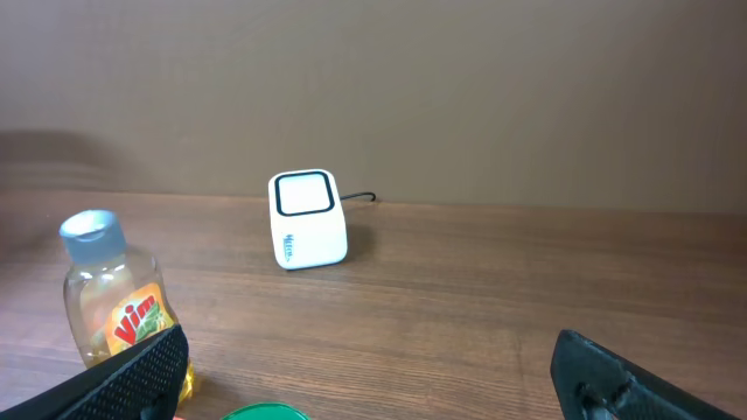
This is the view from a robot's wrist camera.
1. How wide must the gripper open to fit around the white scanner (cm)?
~8.9 centimeters.
